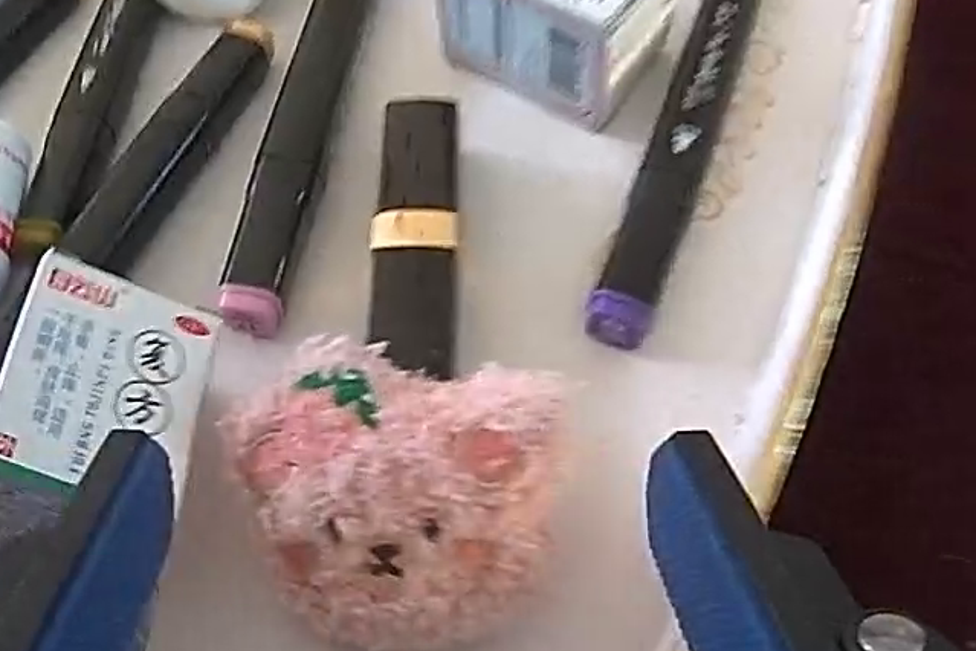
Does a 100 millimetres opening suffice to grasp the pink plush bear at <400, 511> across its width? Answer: Yes
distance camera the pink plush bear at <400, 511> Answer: 138 millimetres
